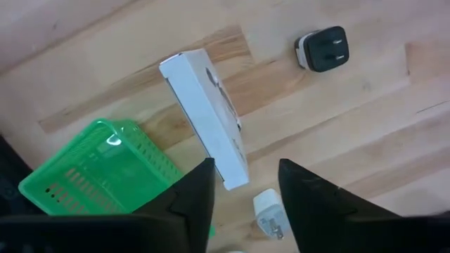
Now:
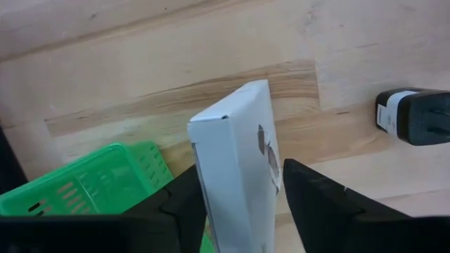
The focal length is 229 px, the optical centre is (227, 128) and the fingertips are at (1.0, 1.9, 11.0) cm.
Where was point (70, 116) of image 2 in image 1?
[58, 114]
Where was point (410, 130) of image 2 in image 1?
[314, 61]
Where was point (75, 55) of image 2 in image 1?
[48, 62]
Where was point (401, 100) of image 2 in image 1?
[304, 40]
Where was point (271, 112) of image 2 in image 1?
[215, 70]
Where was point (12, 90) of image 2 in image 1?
[4, 103]
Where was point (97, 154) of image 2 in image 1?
[86, 130]
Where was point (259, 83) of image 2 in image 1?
[199, 49]
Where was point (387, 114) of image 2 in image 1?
[301, 54]
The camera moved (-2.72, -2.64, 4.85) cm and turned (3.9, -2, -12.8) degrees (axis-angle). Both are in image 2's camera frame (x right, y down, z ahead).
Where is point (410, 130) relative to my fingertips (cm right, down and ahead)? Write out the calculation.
Same point in image 1: (314, 61)
Lens distortion: small
With the camera's turn undone = (314, 61) rotated by (-3.9, 2, 12.8) degrees = (333, 98)
Shift in x = 333 - 410 = -77 px
Pixels from centre = 333 - 227 = 106 px
Depth = (focal length · move right - pixels from centre · move ahead) / shift = (229 · (-2.72) - 106 · 4.85) / (-77) = (-622.88 - 514.1) / (-77) = -1136.98 / (-77) = 14.8 cm
Right of the camera ≈ 12.1 cm
Down from the camera ≈ 0.1 cm
Offset = (right, down, depth) - fingertips = (12.1, 0.1, 14.8) - (1.0, 1.9, 11.0) = (11.1, -1.8, 3.8) cm
Is that point where the fingertips would close? no
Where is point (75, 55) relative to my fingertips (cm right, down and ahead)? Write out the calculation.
Same point in image 1: (48, 62)
Lens distortion: small, but the point shifts too little to triangulate reliably
Depth by eye ≈ 18.2 cm
Right of the camera ≈ -12.2 cm
Down from the camera ≈ -6.0 cm
Offset = (right, down, depth) - fingertips = (-12.2, -6.0, 18.2) - (1.0, 1.9, 11.0) = (-13.2, -7.9, 7.2) cm
Is that point where the fingertips would close? no
